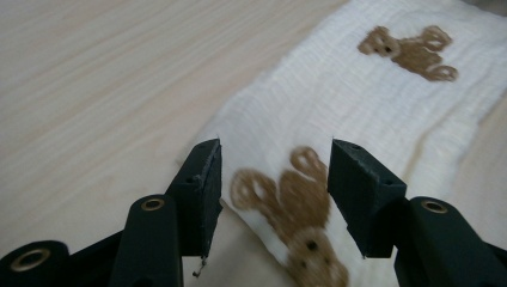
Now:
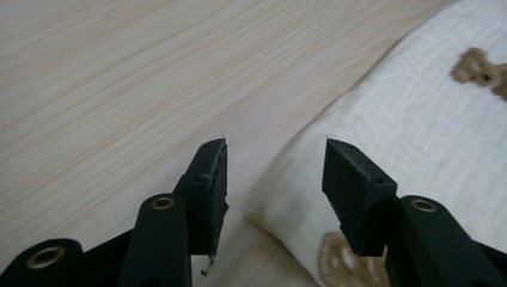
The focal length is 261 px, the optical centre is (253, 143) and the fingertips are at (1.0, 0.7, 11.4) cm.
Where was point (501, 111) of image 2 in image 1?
[398, 75]
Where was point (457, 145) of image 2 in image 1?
[359, 102]
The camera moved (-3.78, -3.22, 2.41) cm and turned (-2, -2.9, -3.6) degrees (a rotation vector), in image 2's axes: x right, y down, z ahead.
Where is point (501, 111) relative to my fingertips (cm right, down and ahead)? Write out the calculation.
Same point in image 1: (398, 75)
Lens distortion: small
With the camera's turn undone = (398, 75) rotated by (2, 2.9, 3.6) degrees = (422, 73)
Parallax in x = 422 - 501 = -79 px
Pixels from centre = 422 - 253 = 169 px
Depth = (focal length × move right - pixels from centre × move ahead) / parallax = (261 × (-3.78) - 169 × 2.41) / (-79) = (-986.58 - 407.29) / (-79) = -1393.87 / (-79) = 17.6 cm
Right of the camera ≈ 16.9 cm
Down from the camera ≈ -2.2 cm
From the fingertips = (right, down, depth) - fingertips = (16.9, -2.2, 17.6) - (1.0, 0.7, 11.4) = (15.9, -2.9, 6.2) cm
Between the fingers? no
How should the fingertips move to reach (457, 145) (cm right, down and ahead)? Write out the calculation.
Same point in image 1: (359, 102)
Lens distortion: small
With the camera's turn undone = (359, 102) rotated by (2, 2.9, 3.6) degrees = (378, 99)
Parallax in x = 378 - 457 = -79 px
Pixels from centre = 378 - 253 = 125 px
Depth = (focal length × move right - pixels from centre × move ahead) / parallax = (261 × (-3.78) - 125 × 2.41) / (-79) = (-986.58 - 301.25) / (-79) = -1287.83 / (-79) = 16.3 cm
Right of the camera ≈ 12.9 cm
Down from the camera ≈ 0.1 cm
From the fingertips = (right, down, depth) - fingertips = (12.9, 0.1, 16.3) - (1.0, 0.7, 11.4) = (11.9, -0.6, 4.9) cm
Between the fingers? no
